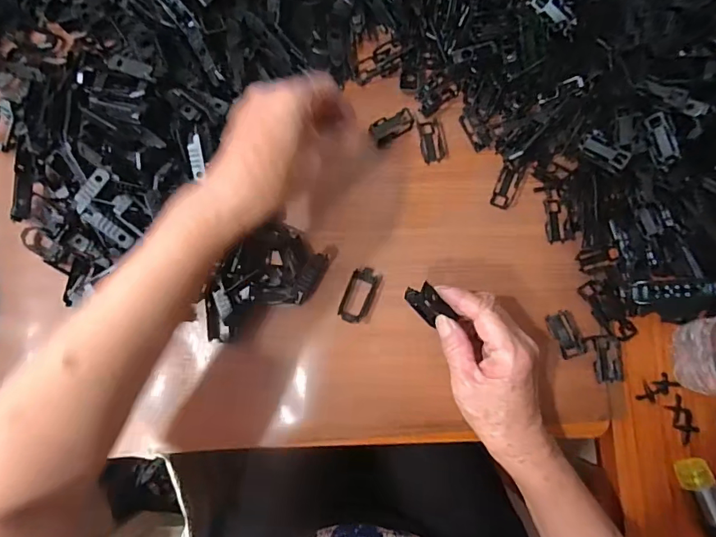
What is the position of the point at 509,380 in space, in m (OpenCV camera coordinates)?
(0.108, 0.080, 0.313)

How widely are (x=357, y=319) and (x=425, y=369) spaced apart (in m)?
0.07

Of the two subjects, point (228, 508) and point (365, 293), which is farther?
point (228, 508)

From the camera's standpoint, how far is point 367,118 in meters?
0.43

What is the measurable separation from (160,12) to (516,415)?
0.46m

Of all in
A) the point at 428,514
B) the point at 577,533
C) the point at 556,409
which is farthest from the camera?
the point at 428,514

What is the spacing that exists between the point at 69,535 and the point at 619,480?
40.2 cm

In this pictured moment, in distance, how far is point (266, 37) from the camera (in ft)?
1.38

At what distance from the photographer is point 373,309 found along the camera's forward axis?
0.40 meters

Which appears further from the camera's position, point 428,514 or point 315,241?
point 428,514

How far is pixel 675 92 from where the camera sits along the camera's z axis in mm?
376

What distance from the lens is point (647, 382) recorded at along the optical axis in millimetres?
379

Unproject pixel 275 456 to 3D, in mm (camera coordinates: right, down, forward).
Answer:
(-97, 222, 514)

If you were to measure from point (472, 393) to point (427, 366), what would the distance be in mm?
65

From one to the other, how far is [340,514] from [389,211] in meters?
0.34

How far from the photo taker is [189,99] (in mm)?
397

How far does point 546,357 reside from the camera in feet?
1.25

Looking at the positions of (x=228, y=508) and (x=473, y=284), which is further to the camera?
(x=228, y=508)

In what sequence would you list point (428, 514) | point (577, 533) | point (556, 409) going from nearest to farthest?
point (577, 533)
point (556, 409)
point (428, 514)

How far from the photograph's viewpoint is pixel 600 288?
0.39 metres

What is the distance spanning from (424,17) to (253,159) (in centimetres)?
24.1

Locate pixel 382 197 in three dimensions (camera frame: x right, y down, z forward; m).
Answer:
(0.023, -0.065, 0.418)

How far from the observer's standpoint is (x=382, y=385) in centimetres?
38.7
